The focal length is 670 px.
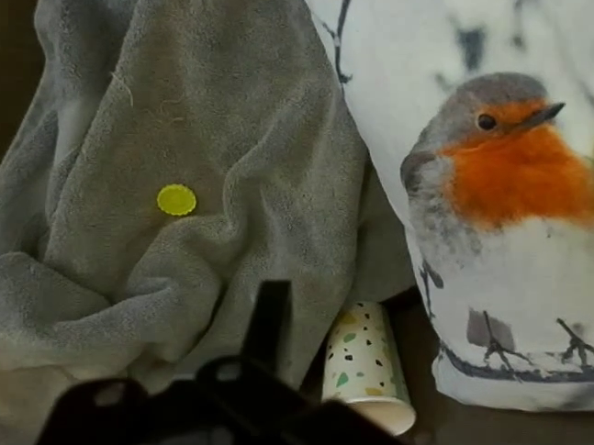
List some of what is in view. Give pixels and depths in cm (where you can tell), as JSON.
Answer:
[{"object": "cup", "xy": [364, 359], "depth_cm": 58.9}, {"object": "grey towel", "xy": [217, 97], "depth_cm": 54.3}, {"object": "yellow ring", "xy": [176, 200]}]

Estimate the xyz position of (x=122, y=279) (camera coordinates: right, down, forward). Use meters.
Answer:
(-0.148, 0.049, 0.592)

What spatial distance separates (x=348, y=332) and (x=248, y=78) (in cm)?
24.3

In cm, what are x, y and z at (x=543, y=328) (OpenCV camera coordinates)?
(15.5, 6.7, 41.3)

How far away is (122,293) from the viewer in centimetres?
59.3

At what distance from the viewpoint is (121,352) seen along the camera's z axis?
0.564 m

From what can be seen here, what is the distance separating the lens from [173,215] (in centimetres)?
58.8

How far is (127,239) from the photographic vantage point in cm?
58.5

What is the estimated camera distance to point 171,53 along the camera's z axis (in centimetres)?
52.8

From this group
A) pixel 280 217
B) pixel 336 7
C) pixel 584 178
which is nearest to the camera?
pixel 584 178

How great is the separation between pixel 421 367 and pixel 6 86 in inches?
17.37

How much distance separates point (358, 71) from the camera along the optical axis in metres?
0.396

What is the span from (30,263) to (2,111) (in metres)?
0.131

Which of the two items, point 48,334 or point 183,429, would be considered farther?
point 48,334

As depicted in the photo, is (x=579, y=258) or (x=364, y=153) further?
(x=364, y=153)

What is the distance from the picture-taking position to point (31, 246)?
0.576m

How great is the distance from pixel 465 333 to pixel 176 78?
29.5 cm

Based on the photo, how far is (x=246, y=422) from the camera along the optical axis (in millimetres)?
102
